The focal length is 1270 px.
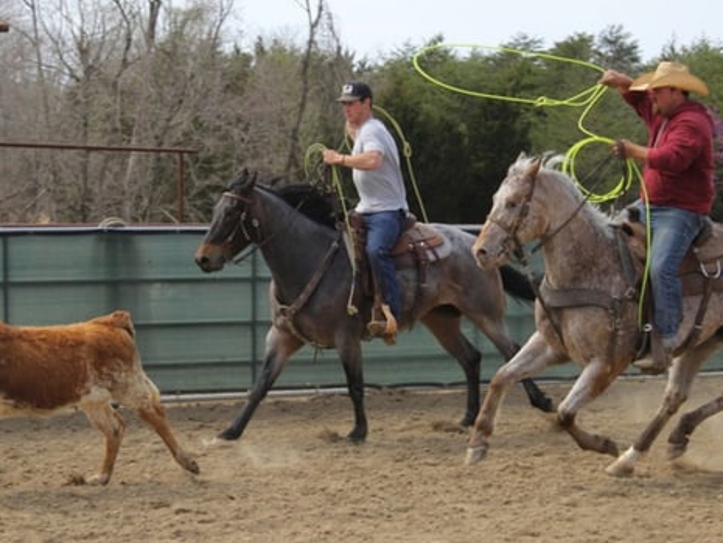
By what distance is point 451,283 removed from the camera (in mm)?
9900

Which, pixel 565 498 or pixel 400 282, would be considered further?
pixel 400 282

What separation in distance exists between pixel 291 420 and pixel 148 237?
2148 mm

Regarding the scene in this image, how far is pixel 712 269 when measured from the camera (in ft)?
26.5

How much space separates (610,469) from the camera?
7.89 metres

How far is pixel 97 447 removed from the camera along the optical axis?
9.13m

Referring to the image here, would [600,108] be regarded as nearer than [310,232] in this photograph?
No

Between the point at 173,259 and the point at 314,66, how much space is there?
22.1 metres

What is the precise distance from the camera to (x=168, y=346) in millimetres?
11382

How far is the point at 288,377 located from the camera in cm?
1189

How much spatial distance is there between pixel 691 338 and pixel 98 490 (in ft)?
12.3

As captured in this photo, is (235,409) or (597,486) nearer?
(597,486)

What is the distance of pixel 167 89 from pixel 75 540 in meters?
24.9

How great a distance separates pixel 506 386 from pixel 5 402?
3.04 metres

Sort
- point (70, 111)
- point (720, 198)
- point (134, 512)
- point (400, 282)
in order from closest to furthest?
point (134, 512) < point (400, 282) < point (70, 111) < point (720, 198)

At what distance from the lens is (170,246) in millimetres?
11387

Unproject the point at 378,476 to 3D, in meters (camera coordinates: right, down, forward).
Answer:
(0.10, 1.28, 7.96)

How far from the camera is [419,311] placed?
9698mm

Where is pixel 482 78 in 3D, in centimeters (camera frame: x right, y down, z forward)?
(351, -560, 3695)

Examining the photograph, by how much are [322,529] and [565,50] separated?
3233 centimetres

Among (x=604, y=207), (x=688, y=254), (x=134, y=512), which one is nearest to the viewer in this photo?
(x=134, y=512)

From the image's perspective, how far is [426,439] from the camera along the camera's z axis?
964 cm

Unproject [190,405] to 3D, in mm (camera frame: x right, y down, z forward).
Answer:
(-1535, 1201, 11315)
